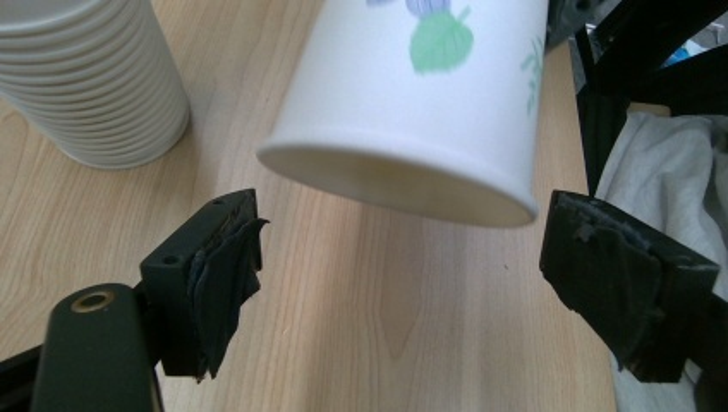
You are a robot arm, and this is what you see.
- The spot at (x=687, y=83) — depth? (Unit: millimeters) Roughly is fine.
- 330 mm
- The spot at (x=448, y=308) or the spot at (x=593, y=232), which one's closer?
- the spot at (x=593, y=232)
- How far away does the spot at (x=345, y=33) sit from the point where this was shot? (Unit: millimeters) Roughly is fine.
- 83 mm
- Where along the depth axis is the spot at (x=514, y=351), counting from the camera? (Unit: millimeters) Roughly is fine.
- 204 mm
- Next, the distance between the spot at (x=711, y=162) and the spot at (x=514, y=351). (Unit: millimeters) Roughly is fine.
- 224 mm
